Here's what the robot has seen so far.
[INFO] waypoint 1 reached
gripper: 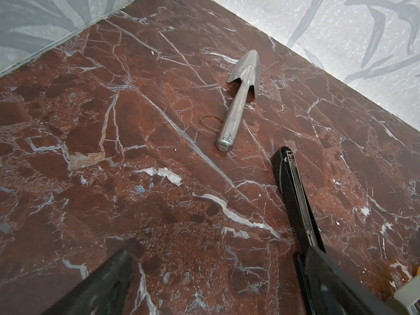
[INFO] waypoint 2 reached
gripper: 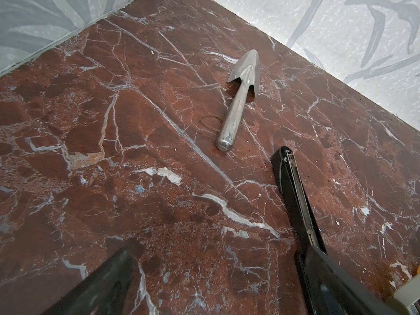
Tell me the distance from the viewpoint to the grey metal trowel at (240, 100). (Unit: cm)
28.3 cm
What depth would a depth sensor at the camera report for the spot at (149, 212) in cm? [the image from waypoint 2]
19.9 cm
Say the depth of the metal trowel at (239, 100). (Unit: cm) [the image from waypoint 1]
28.3 cm
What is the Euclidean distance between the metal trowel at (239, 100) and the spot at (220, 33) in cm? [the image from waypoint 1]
22.4 cm
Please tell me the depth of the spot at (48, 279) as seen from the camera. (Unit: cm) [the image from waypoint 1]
15.6 cm
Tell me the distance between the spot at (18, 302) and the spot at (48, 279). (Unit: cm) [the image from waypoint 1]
2.0 cm
